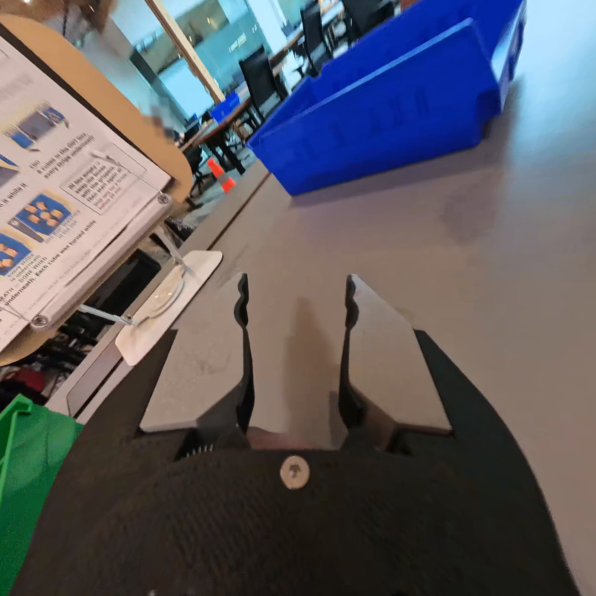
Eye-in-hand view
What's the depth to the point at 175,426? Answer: ~0.062 metres
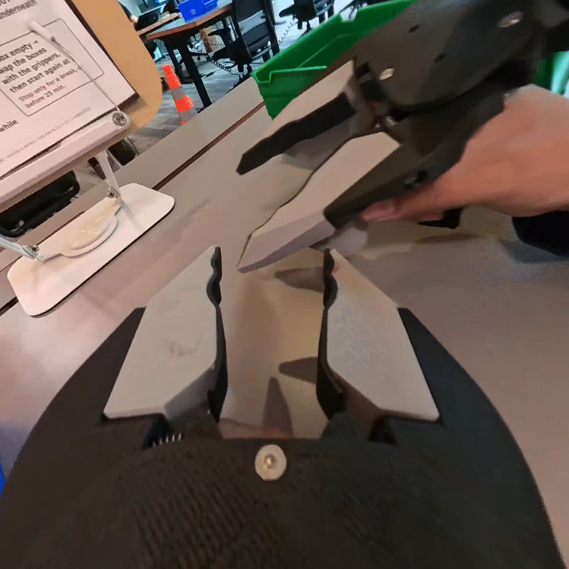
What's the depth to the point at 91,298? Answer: ~0.298 metres
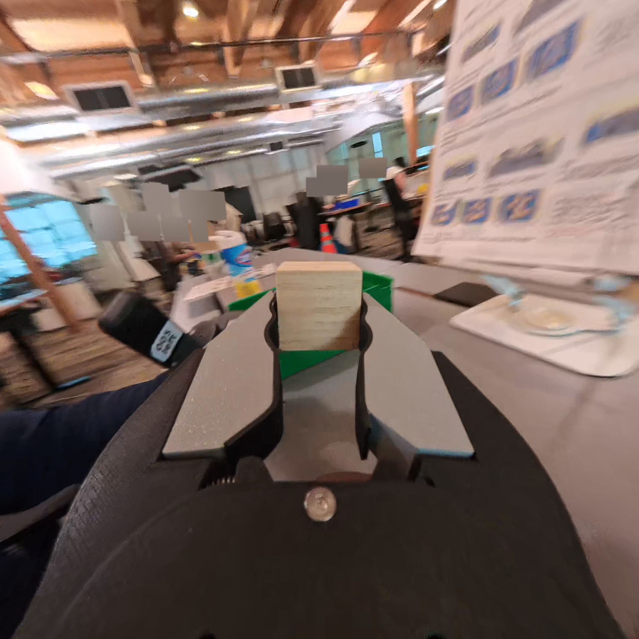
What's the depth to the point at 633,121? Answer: ~0.229 metres
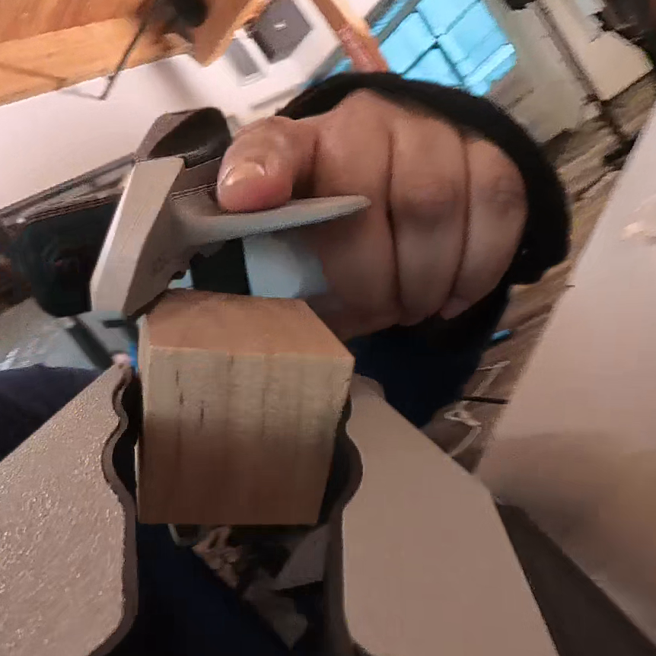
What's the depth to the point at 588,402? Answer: ~0.391 metres
